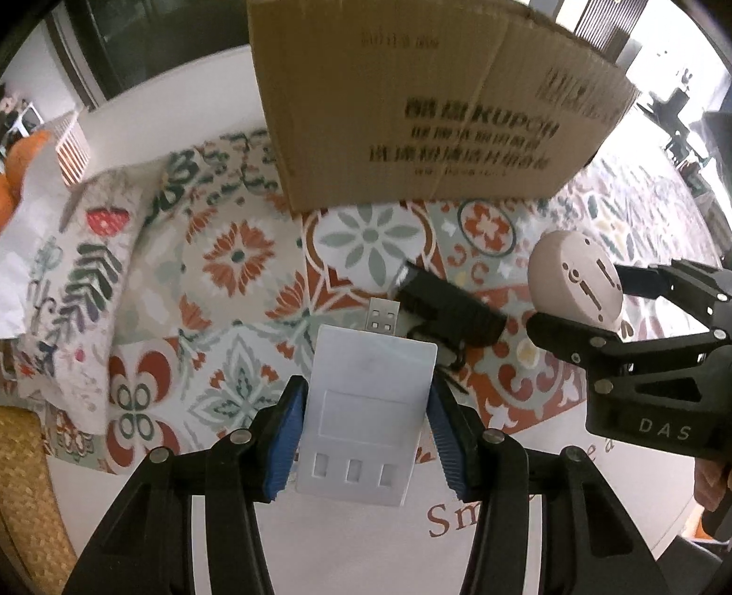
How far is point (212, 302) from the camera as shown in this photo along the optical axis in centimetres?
17.2

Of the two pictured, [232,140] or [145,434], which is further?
[232,140]

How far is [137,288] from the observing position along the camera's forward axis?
171mm

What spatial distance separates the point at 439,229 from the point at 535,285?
0.09m

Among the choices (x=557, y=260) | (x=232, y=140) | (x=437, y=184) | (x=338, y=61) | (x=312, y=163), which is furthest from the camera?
(x=232, y=140)

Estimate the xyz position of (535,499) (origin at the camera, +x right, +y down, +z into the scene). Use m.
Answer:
(0.119, 0.140, 0.139)

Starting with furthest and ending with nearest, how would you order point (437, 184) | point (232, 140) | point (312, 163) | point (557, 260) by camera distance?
1. point (232, 140)
2. point (437, 184)
3. point (312, 163)
4. point (557, 260)

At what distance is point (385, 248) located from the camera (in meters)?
0.19

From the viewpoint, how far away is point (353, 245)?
0.19 m

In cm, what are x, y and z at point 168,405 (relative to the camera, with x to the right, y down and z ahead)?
(-12.9, 6.9, 14.7)

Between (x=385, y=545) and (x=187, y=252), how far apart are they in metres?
0.24

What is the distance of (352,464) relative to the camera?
3.93 inches

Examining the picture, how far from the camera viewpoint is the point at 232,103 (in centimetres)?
24.8

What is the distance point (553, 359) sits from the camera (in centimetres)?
17.4

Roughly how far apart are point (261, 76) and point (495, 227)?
0.19 m

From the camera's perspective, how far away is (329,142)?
0.14 meters

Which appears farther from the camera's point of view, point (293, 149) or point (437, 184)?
point (437, 184)

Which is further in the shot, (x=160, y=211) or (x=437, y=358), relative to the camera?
(x=160, y=211)

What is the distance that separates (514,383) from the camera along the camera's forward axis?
16.6 cm

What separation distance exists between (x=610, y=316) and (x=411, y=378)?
113 millimetres

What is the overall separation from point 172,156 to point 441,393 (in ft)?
1.01

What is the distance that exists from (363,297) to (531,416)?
13.9 centimetres

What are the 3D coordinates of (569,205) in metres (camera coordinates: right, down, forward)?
(0.202, -0.094, 0.226)
